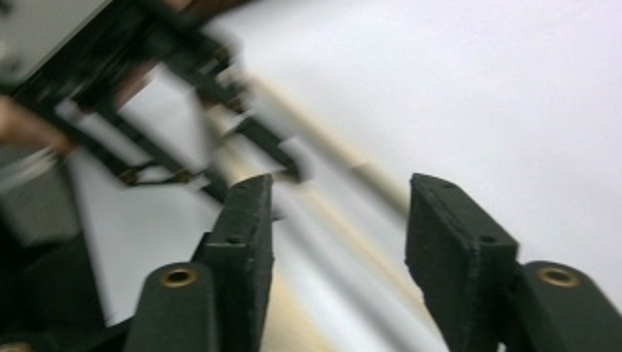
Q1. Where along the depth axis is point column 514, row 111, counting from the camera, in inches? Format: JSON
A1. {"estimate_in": 10.2}

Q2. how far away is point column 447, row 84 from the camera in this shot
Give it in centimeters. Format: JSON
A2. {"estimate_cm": 28.3}

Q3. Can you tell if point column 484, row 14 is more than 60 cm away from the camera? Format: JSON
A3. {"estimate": false}

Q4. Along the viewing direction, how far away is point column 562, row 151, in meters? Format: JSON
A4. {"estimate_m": 0.233}

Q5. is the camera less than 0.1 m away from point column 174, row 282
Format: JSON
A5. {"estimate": true}

